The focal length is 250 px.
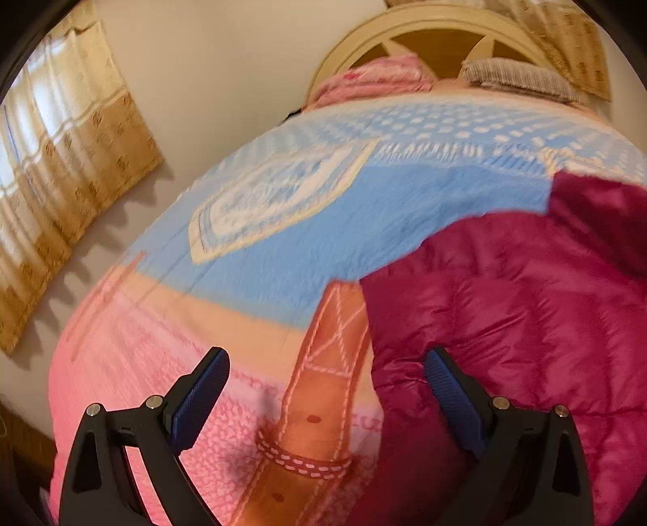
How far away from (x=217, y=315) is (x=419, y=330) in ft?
0.57

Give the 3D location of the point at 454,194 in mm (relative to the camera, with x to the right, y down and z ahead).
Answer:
(133, -87, 221)

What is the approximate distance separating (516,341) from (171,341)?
0.886ft

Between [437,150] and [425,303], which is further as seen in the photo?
[437,150]

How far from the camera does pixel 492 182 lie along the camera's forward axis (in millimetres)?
221

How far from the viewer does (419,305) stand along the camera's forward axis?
0.13m

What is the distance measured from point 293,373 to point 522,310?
142mm

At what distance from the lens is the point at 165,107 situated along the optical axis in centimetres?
102.1

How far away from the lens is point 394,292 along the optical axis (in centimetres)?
14.2

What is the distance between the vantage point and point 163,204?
1225 mm

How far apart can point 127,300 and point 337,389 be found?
0.35 m

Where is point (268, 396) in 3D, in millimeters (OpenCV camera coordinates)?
(-37, 76, 145)

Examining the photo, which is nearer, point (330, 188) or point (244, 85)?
point (330, 188)

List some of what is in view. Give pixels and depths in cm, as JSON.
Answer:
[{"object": "jacket", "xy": [525, 307], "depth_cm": 9.9}]

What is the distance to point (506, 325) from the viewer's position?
98 mm

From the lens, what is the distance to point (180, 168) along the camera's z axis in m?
1.27

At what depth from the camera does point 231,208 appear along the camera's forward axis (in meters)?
0.38

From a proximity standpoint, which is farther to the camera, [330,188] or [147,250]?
[147,250]
